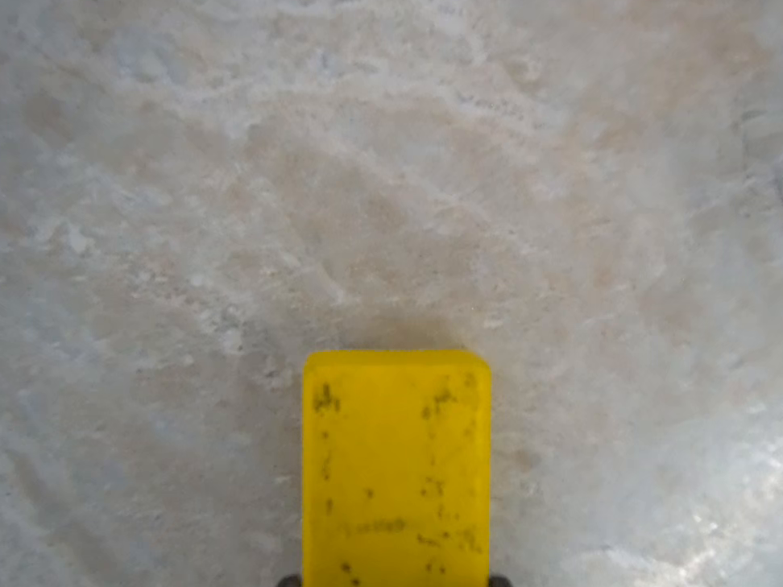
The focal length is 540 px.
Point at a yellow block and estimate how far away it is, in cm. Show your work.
Location: (399, 410)
Endpoints: (303, 558), (488, 559)
Apparent span = √((488 - 303)² + (559 - 558)²) = 185 px
True span ≈ 2.9 cm
Depth = focal length · true span / apparent span = 540 · 2.9 / 185 = 8.5 cm
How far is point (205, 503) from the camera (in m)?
0.105
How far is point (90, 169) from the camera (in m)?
0.101
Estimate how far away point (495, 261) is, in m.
0.097
